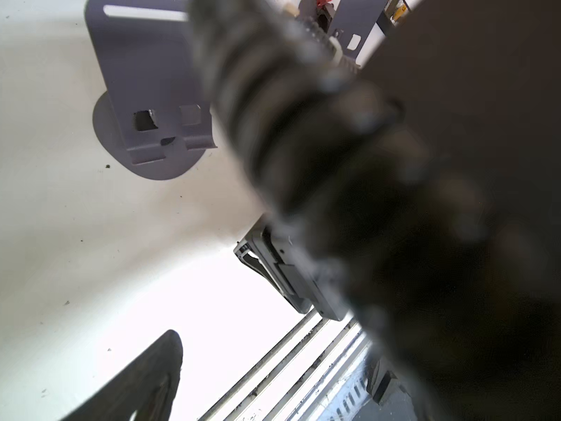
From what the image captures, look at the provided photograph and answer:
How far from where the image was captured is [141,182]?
0.20m

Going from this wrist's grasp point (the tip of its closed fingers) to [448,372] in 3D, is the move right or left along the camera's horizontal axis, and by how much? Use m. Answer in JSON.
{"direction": "right", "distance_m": 0.022}

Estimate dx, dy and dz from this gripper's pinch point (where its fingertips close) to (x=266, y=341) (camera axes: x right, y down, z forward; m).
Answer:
(-0.018, 0.075, 0.147)

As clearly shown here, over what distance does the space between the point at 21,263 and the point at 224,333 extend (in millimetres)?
153

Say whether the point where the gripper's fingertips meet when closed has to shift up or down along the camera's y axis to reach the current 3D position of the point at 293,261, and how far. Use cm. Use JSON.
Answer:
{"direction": "up", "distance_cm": 2.6}

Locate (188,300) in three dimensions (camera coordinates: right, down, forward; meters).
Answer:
(-0.080, 0.074, 0.213)

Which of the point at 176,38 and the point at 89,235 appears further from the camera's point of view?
the point at 89,235

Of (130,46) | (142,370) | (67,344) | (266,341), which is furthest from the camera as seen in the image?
(266,341)

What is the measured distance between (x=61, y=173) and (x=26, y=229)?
0.04 meters

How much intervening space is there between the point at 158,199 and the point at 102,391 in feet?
0.53

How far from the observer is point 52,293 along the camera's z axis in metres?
0.17

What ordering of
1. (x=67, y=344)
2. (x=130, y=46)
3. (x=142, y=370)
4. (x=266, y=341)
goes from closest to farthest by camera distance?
(x=142, y=370) → (x=130, y=46) → (x=67, y=344) → (x=266, y=341)

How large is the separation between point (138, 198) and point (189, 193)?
0.04 meters

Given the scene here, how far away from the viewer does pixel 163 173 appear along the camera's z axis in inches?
8.34

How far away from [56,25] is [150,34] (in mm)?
132

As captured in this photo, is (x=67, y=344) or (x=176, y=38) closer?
(x=176, y=38)

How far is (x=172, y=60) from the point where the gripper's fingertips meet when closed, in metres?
0.15

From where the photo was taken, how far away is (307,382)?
0.834ft

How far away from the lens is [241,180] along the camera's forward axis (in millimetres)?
243

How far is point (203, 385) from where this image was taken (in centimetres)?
21.3

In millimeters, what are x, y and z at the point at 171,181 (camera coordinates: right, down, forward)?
(-95, -24, 215)

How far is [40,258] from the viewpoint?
17.4 cm

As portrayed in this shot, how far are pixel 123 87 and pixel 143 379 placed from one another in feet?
0.44

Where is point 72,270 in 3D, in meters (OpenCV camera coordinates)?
(-0.151, 0.041, 0.181)

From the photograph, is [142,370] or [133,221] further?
[133,221]

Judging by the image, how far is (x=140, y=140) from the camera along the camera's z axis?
16.1cm

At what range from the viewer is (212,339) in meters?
0.22
